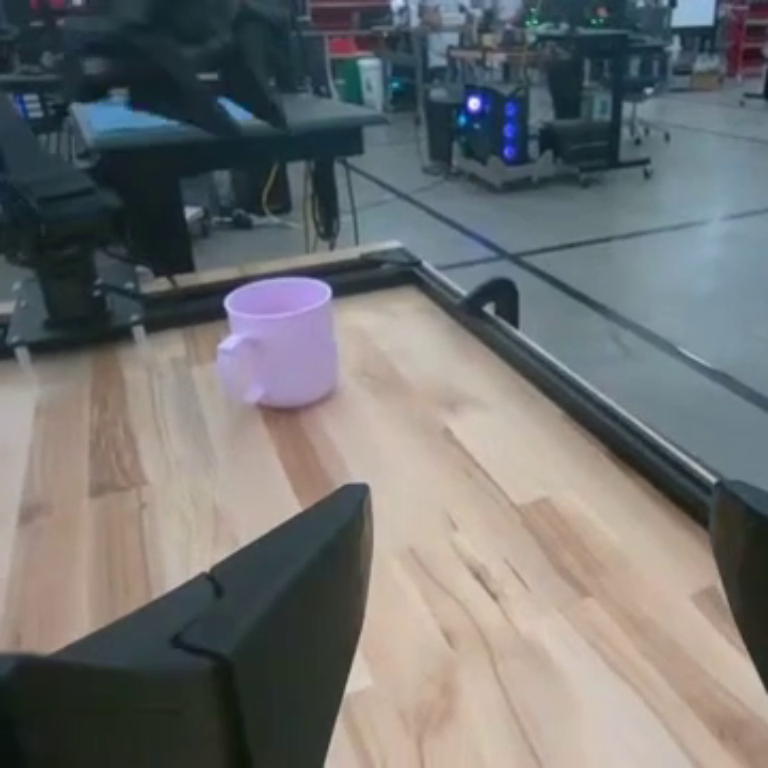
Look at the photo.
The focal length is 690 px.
gripper aperture needed for the lilac mug at x=276, y=350? Tell me briefly.
Approximately 0.091 m.
